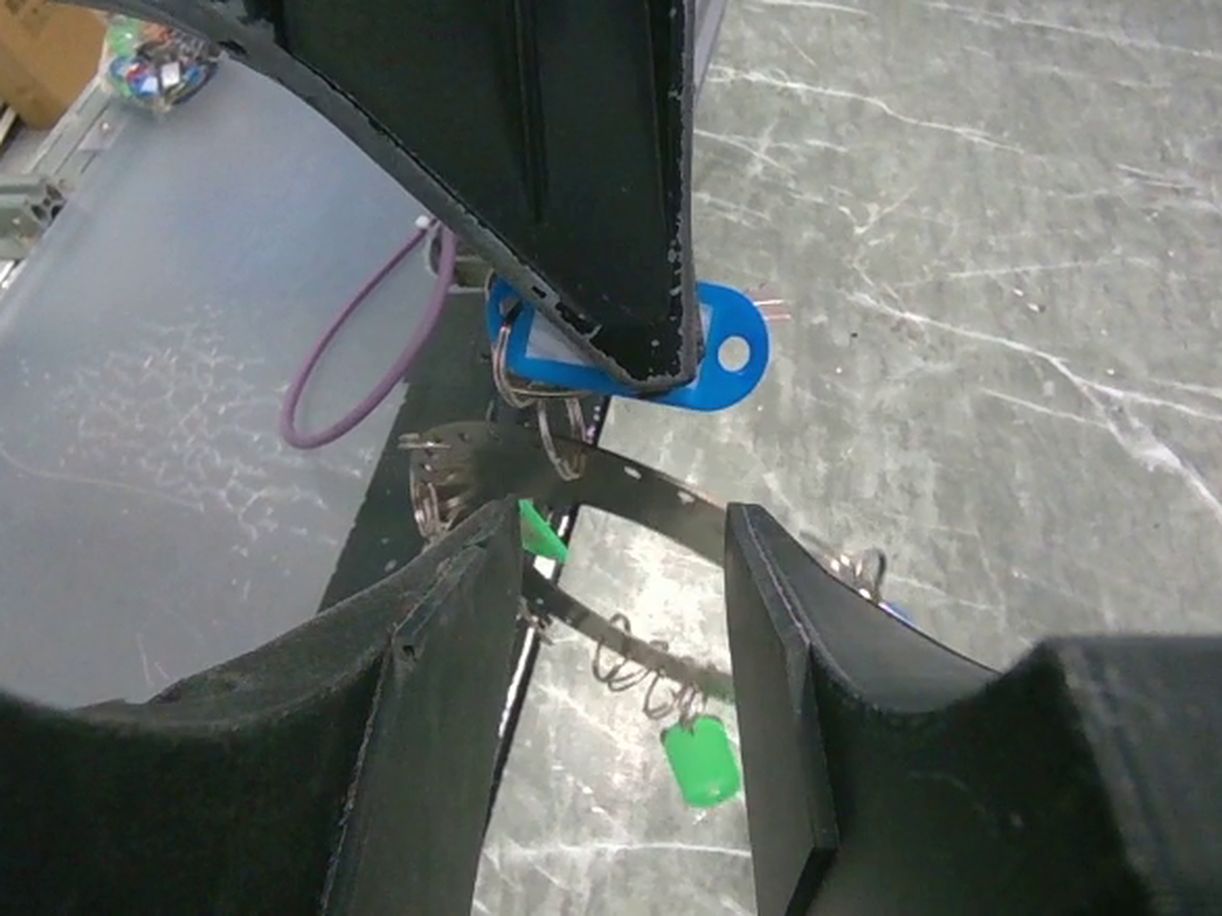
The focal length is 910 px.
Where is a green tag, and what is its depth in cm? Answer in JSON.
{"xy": [700, 760], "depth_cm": 37.0}
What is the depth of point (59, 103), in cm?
236.6
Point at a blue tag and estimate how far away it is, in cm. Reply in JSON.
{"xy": [715, 367], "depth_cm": 15.6}
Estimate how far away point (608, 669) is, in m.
0.40
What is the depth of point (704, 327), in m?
0.15
